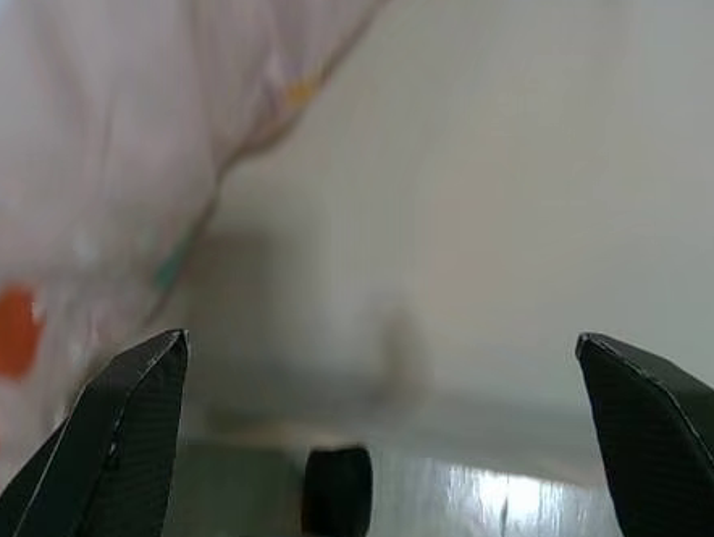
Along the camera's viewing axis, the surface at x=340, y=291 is 24.0 centimeters out.
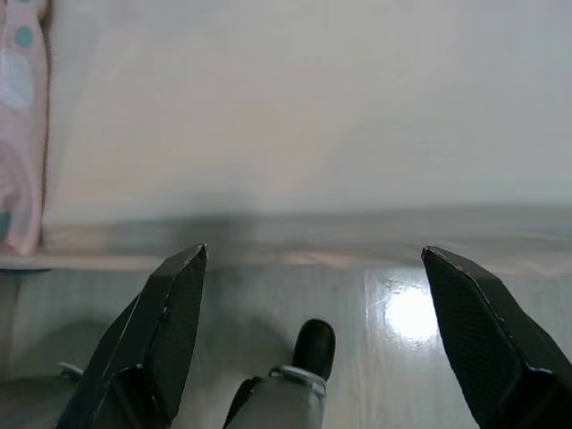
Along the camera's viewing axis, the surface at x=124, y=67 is 28.8 centimeters out.
